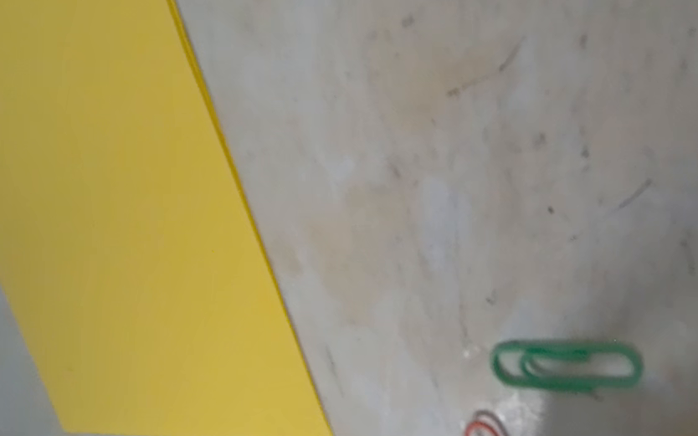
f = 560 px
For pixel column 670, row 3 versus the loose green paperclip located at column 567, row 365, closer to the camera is pixel column 670, row 3.
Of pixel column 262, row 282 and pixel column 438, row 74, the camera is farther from pixel column 262, row 282.
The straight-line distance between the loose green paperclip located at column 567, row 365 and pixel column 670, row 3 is 2 in.
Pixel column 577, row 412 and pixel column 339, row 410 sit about 2 in from each other.
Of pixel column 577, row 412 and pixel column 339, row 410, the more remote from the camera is pixel column 339, row 410.
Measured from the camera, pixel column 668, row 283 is 3 in away.
